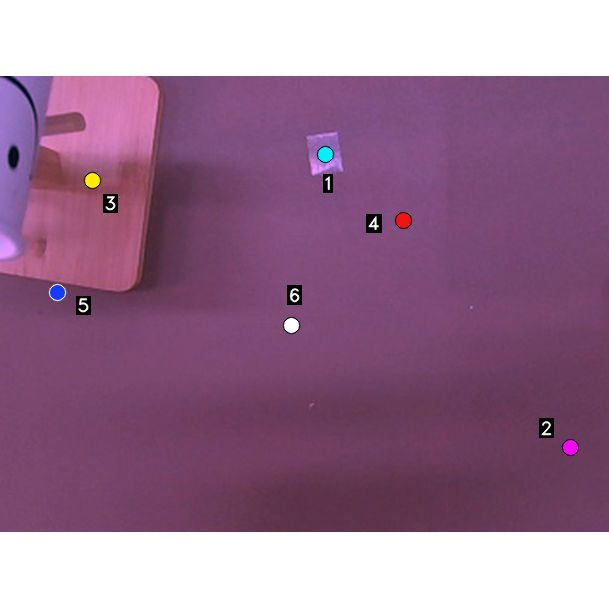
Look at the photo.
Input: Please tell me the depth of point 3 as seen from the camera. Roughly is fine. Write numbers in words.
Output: Fifty-one centimetres.
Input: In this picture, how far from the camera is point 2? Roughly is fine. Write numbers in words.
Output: Fifty-one centimetres.
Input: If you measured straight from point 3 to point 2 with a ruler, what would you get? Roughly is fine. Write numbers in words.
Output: Forty-two centimetres.
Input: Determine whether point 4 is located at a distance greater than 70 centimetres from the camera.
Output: Nope.
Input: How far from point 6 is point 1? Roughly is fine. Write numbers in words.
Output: Thirteen centimetres.
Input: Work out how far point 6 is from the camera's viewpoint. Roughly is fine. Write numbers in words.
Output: Fifty-two centimetres.
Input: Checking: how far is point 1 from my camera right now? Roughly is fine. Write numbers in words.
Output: Fifty-one centimetres.
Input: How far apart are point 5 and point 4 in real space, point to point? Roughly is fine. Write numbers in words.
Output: Twenty-seven centimetres.
